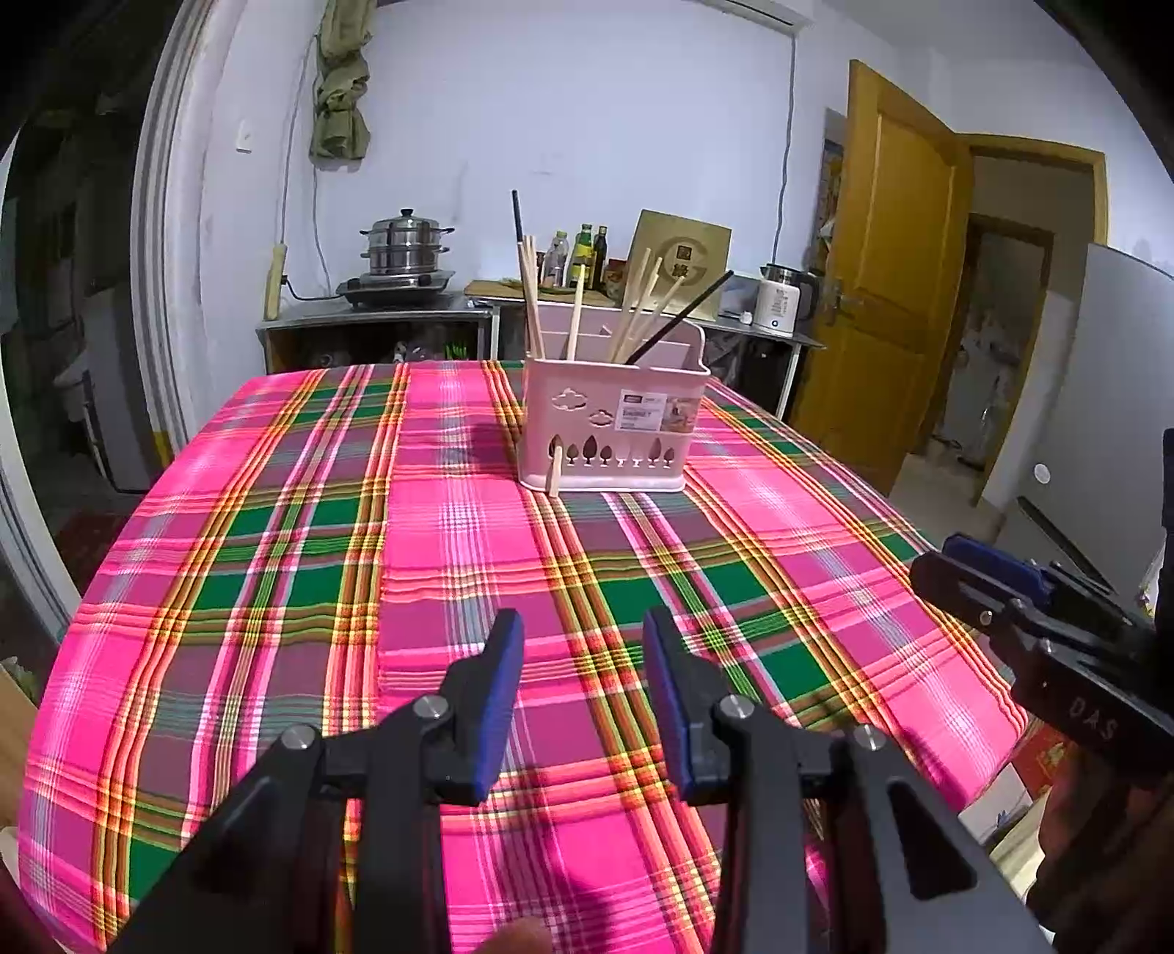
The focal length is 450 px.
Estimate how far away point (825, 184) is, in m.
1.379
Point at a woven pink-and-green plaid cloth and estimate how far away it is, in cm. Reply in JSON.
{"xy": [340, 538], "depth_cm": 28.5}
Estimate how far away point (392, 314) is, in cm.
109.3
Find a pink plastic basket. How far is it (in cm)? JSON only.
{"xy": [621, 422], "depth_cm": 35.2}
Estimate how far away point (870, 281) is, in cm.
130.0
